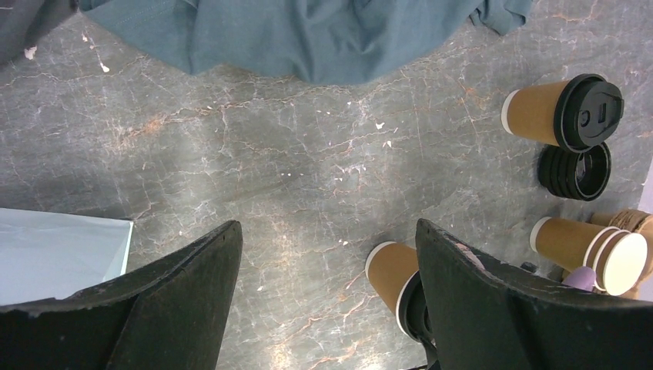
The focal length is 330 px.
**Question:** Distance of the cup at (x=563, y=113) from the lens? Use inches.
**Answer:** about 14.2 inches

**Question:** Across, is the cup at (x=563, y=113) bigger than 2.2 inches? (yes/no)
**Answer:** yes

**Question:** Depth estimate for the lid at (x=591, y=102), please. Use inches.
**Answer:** about 14.1 inches

